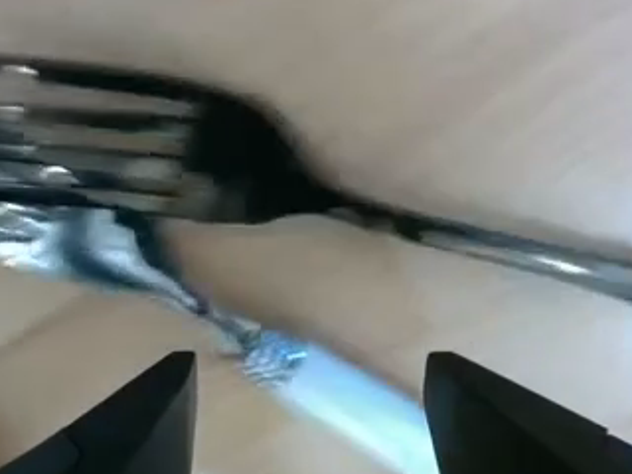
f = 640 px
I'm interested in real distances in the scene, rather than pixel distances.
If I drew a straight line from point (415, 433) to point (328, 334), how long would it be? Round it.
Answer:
3cm or so.
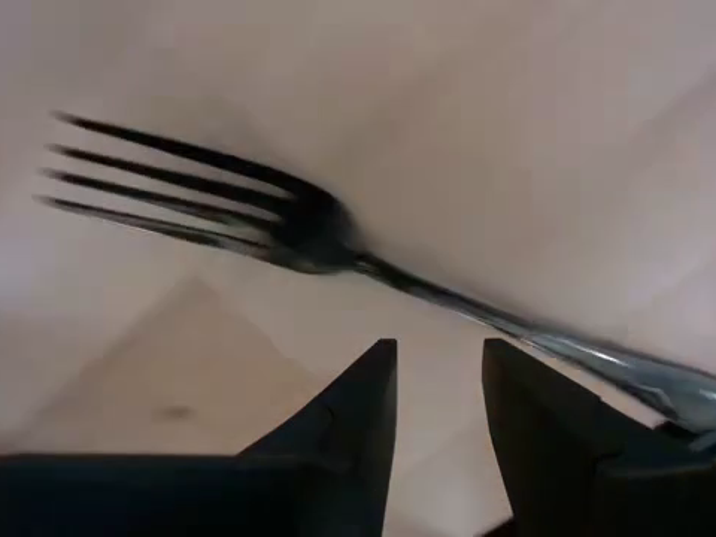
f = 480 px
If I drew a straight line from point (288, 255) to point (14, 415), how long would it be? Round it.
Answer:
10cm or so.
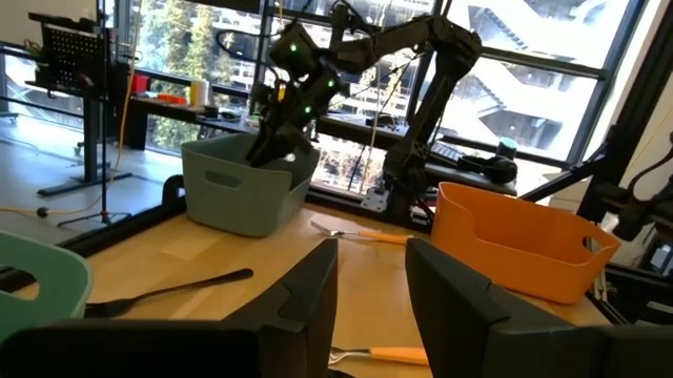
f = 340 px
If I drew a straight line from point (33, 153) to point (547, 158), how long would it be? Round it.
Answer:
463cm or so.
